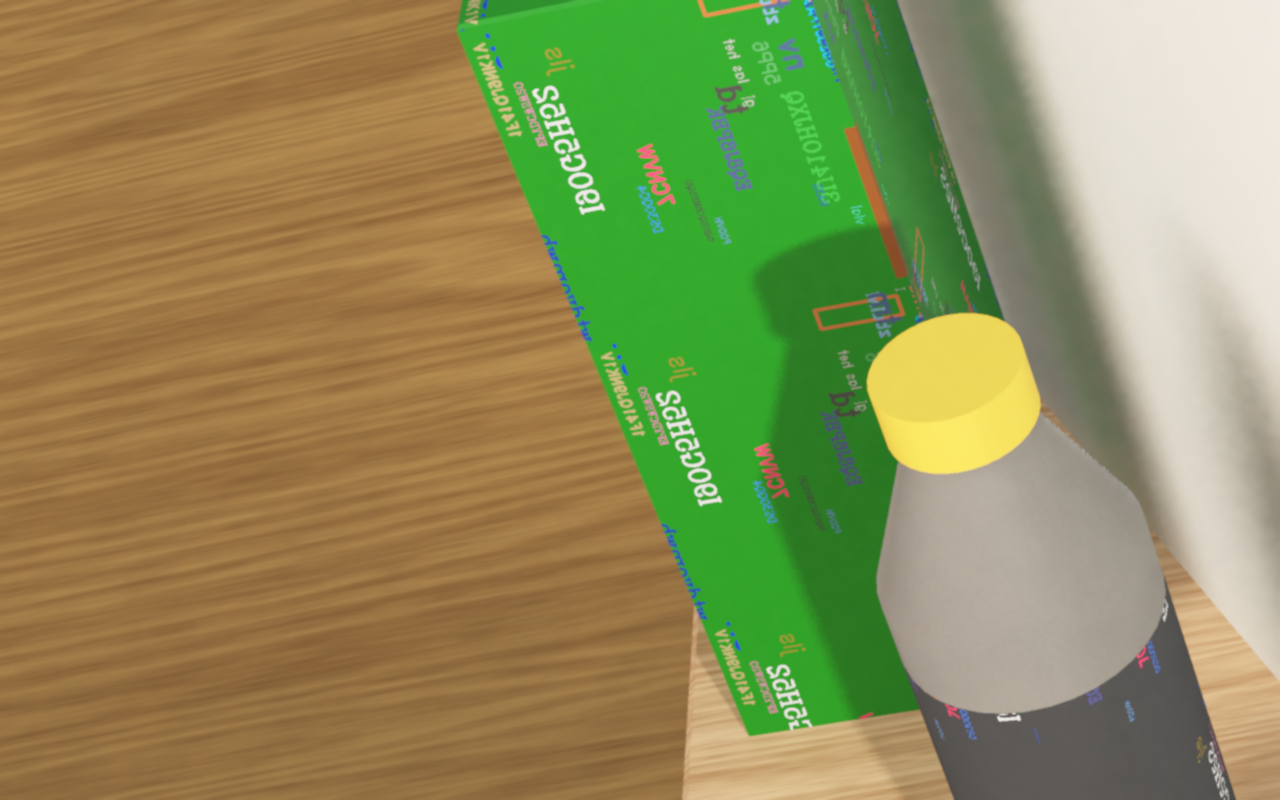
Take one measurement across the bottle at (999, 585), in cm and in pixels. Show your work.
True span ~ 5.3 cm
Edge pixels: (887, 622), (1150, 537)
Apparent span = sqrt((1150 - 887)**2 + (622 - 537)**2) = 276 px
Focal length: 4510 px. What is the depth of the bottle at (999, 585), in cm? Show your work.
Distance from the camera = focal length * true span / apparent span = 4510 * 5.3 / 276 = 86.6 cm
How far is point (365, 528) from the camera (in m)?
2.249
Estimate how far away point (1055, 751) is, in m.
0.866
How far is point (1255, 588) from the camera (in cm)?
96.0
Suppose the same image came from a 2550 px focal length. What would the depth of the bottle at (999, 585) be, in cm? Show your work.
Distance from the camera = focal length * true span / apparent span = 2550 * 5.3 / 276 = 49.0 cm
